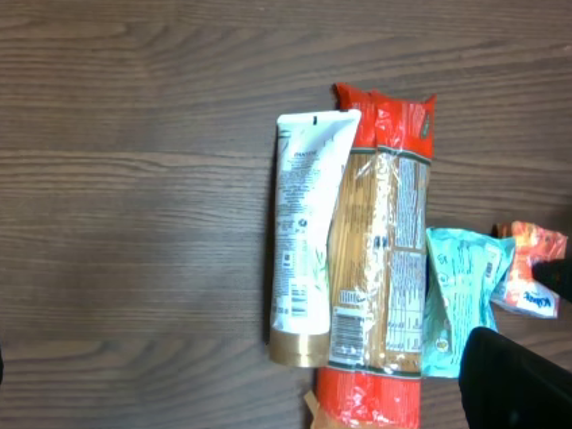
Q: Determine the axial distance between the fingertips and the tube located at 316,134. In centimeters, please. Just the number.
A: 29
Q: How much do the fingers need to go left or right to get in line with the tube located at 316,134? In centimeters, please.
A: right: 8
Q: whats the distance gripper tips -> the packet located at 522,296
In centimeters, please. Just the number.
A: 38
